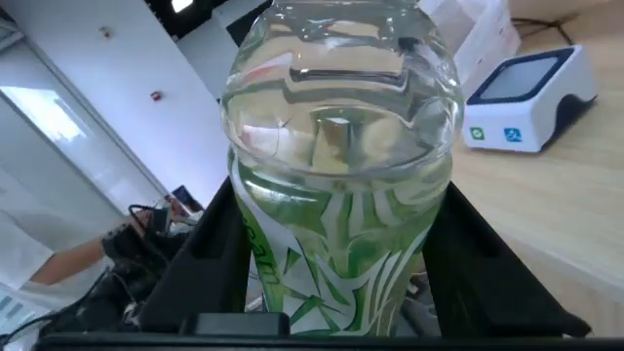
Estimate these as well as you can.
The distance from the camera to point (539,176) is 332 millimeters.
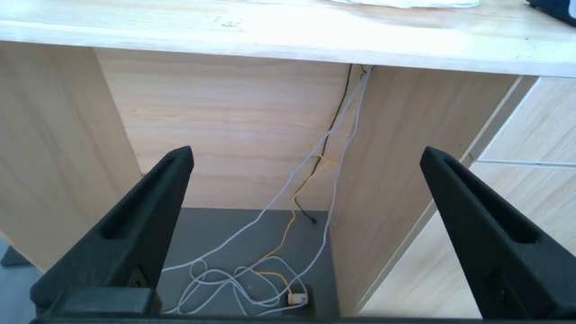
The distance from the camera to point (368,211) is 852 millimeters.
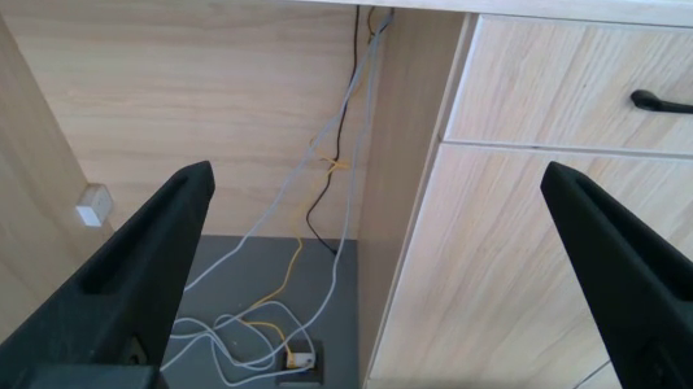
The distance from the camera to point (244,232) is 1375 millimeters.
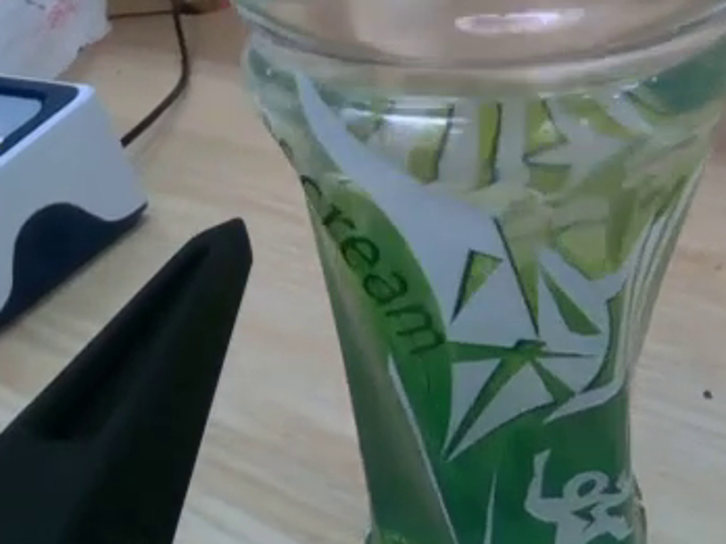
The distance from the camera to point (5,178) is 306 millimeters.
